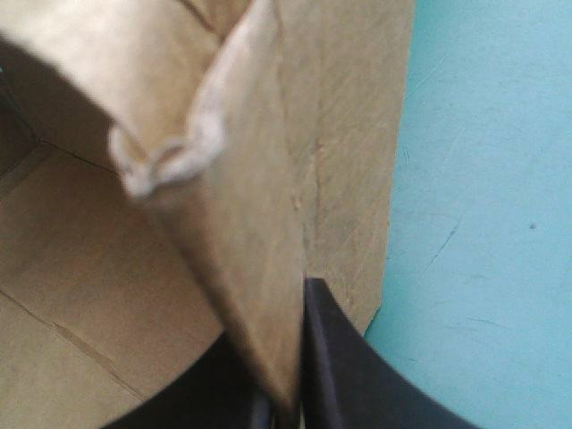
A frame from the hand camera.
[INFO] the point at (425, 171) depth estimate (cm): 25
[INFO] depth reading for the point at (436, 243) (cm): 23
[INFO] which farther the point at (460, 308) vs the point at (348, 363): point at (460, 308)
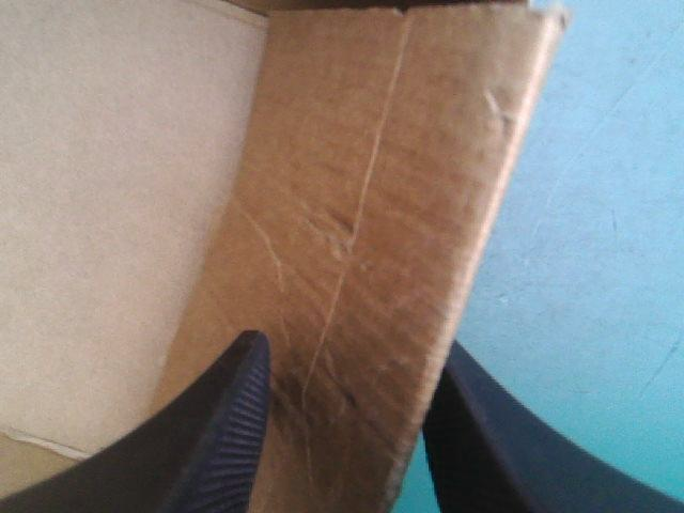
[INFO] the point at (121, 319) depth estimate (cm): 20
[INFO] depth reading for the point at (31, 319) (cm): 19
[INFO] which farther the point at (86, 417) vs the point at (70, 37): point at (86, 417)
